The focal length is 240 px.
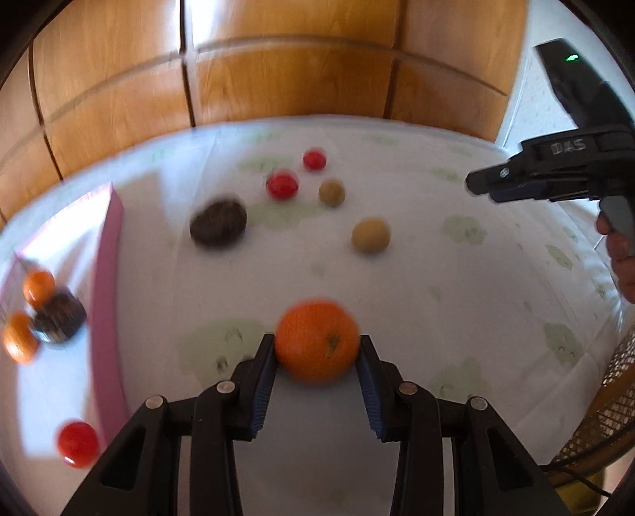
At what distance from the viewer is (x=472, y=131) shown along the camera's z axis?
17.74 inches

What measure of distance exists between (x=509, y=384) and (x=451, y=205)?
0.193 m

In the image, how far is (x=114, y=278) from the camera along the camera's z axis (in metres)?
0.138

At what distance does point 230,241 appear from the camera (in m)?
0.164

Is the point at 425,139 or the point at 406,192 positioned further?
the point at 425,139

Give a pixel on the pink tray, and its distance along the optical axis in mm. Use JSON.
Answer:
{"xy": [106, 301], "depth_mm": 114}

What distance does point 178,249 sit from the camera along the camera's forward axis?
0.539ft

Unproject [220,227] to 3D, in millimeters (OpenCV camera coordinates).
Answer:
(-64, -33, 153)

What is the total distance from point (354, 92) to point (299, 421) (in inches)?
19.87

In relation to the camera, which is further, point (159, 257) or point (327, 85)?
point (327, 85)

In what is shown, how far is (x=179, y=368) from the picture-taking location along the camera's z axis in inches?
4.36

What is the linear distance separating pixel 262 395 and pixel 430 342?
10.3cm

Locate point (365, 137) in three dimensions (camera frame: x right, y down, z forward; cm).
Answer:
(7.6, -21.3, 32.4)

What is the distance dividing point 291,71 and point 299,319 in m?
0.435

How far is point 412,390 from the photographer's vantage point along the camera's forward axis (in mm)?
71

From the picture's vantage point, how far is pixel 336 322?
10.1cm

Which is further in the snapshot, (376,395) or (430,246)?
(430,246)

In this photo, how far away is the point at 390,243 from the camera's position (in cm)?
18.3
